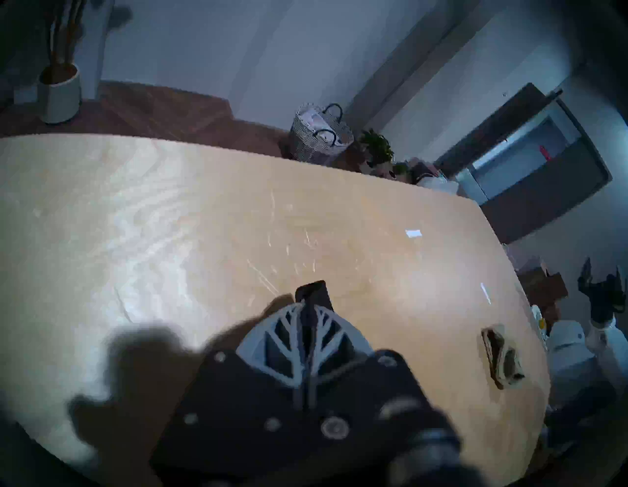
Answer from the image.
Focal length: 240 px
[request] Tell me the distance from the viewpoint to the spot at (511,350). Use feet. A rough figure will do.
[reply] About 1 foot.
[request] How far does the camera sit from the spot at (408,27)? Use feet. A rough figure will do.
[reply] About 5 feet.
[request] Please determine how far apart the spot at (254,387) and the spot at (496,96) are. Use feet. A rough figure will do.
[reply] About 12 feet.
